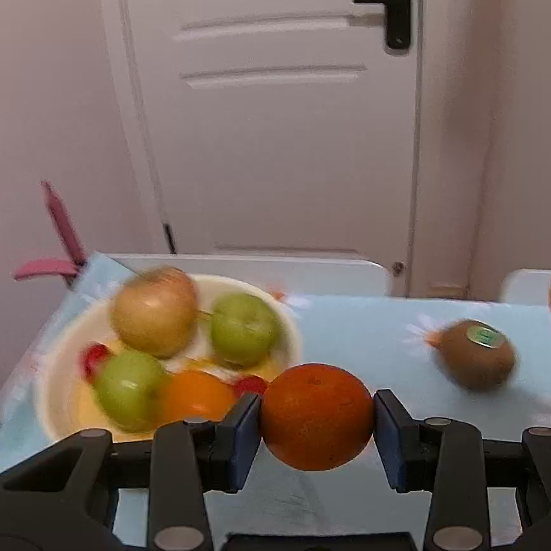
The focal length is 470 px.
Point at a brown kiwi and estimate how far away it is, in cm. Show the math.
Pixel: (477, 354)
Opposite edges: (459, 385), (489, 326)
Size in the image = sqrt((489 - 459)^2 + (385 - 326)^2) = 66 px
True size: about 4.8 cm
Depth = focal length * true size / size in the image = 470 * 4.8 / 66 = 34.2 cm
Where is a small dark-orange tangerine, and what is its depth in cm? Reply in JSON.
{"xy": [317, 416], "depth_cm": 13.1}
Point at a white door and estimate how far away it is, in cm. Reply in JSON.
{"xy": [275, 47], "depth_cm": 107.5}
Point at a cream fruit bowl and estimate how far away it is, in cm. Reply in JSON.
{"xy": [56, 364], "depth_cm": 32.9}
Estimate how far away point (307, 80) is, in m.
1.120
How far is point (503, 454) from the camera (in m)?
0.094
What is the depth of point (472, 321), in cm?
34.2
